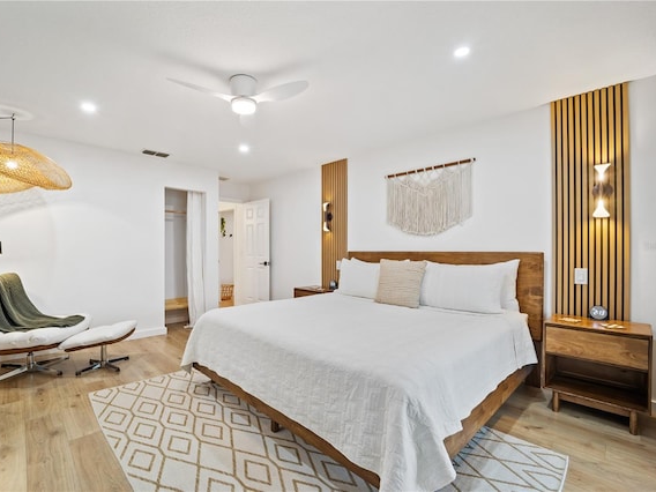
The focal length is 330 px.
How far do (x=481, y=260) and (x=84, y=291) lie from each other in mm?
4709

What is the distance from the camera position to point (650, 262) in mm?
2628

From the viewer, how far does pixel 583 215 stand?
9.51 feet

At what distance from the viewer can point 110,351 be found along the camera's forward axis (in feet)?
12.8

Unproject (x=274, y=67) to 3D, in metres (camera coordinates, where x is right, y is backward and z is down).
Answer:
(-0.39, -2.37, -1.29)

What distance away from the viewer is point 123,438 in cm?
211

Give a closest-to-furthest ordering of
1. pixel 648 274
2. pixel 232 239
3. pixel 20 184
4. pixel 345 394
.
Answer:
1. pixel 345 394
2. pixel 648 274
3. pixel 20 184
4. pixel 232 239

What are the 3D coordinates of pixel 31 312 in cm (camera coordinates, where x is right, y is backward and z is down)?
(-319, -342, 71)

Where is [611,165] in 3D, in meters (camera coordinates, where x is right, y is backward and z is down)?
(2.30, -2.78, -0.65)

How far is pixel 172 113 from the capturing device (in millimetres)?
3171

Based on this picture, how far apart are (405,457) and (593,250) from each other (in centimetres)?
252

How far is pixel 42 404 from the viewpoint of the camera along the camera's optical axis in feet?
8.30

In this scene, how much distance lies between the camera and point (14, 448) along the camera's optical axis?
197cm

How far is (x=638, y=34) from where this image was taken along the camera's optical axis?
210 cm

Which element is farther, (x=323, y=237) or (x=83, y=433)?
(x=323, y=237)

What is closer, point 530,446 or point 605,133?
point 530,446

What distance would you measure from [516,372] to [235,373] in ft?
7.20

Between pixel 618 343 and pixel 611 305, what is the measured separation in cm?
54

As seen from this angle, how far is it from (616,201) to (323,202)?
133 inches

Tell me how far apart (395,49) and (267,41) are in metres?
0.84

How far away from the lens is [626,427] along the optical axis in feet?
7.79

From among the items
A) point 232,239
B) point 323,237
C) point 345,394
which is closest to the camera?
point 345,394

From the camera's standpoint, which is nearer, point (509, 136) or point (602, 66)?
point (602, 66)
